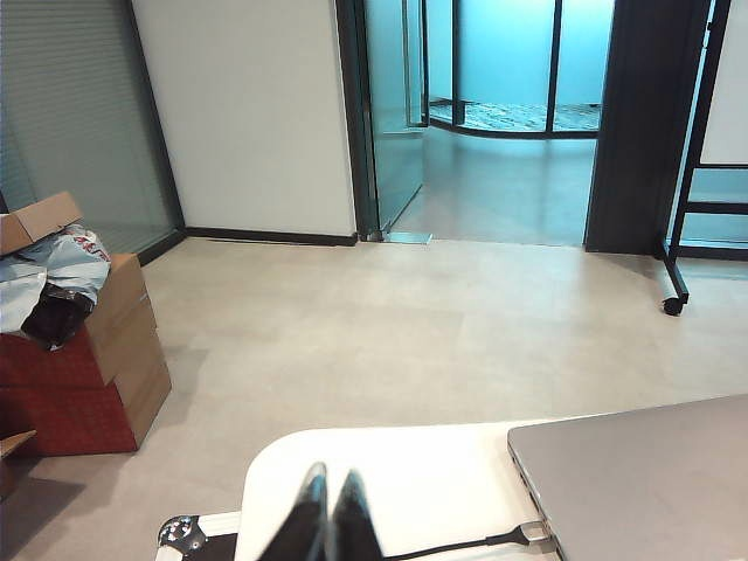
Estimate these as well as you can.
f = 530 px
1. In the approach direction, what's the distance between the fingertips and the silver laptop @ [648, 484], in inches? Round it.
7
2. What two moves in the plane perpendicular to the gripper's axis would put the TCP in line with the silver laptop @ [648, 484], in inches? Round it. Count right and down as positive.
[7, 9]
